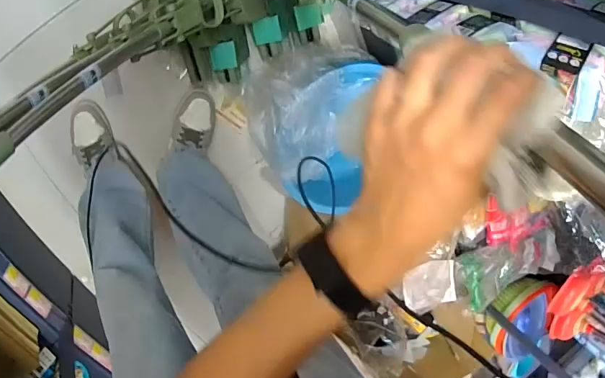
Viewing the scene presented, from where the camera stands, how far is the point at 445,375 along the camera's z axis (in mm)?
1553

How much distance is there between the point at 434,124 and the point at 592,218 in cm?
80.4

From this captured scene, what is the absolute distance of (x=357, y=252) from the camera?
0.288 metres

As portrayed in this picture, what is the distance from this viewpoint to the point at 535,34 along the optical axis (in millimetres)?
503

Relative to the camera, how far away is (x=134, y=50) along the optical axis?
622 millimetres

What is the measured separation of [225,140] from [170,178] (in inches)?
15.56

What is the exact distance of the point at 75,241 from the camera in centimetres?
105.3

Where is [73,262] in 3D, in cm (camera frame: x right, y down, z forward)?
(-62.1, 18.5, 105.6)

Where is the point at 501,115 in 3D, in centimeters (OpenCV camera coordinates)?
(10.7, -4.1, 22.1)

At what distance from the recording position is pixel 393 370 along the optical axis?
1428mm

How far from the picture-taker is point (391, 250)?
280 mm

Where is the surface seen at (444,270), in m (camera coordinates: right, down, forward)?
(0.427, 0.250, 1.282)

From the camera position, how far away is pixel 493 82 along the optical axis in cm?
22.1

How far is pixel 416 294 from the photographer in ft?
4.236
